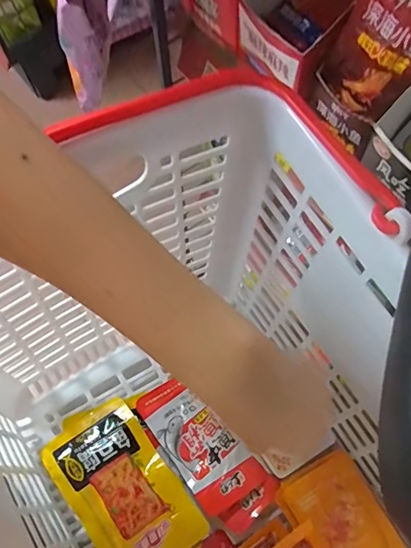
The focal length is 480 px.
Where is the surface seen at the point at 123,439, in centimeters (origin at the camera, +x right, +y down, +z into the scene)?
(-7.5, 15.0, 41.2)

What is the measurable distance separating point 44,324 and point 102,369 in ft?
0.286

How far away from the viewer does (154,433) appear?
42.1 centimetres

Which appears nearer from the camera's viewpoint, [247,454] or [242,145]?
[242,145]

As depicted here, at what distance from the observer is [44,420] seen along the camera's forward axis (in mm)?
433

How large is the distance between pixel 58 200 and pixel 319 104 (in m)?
0.275

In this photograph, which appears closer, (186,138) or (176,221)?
(186,138)

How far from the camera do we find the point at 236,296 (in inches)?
19.08

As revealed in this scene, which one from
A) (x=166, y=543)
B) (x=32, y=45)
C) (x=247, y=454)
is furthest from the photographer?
(x=32, y=45)

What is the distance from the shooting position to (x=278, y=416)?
0.246 meters

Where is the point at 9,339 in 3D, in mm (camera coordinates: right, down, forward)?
(-156, 54, 377)

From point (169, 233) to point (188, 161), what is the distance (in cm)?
6.8

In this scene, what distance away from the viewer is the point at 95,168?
0.317m

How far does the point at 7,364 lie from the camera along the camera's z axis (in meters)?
0.396

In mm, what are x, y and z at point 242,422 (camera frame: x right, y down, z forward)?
(20, 81, 251)

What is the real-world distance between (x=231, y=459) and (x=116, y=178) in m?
0.254

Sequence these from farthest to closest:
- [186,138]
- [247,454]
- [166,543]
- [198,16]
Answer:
[198,16], [247,454], [166,543], [186,138]

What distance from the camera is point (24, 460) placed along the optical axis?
1.250 feet

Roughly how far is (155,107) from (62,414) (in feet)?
0.911

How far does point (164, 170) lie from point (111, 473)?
252 millimetres

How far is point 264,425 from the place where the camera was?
248 millimetres

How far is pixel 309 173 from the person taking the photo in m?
0.334

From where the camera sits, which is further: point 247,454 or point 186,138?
point 247,454
